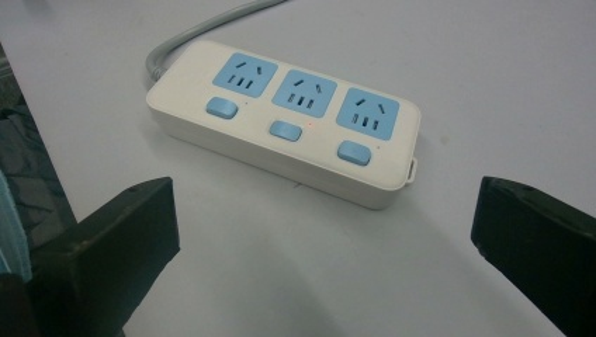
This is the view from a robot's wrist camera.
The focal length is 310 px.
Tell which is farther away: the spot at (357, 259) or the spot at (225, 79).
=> spot at (225, 79)
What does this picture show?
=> A white power strip with three blue outlets and three blue switches lies on a pale surface, with two dark gripper fingers at the sides of the view.
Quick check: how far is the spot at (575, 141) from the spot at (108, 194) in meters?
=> 0.324
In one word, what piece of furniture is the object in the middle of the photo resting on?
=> table
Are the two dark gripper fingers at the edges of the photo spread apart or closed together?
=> spread apart
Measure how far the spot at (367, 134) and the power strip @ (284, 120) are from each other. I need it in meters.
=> 0.050
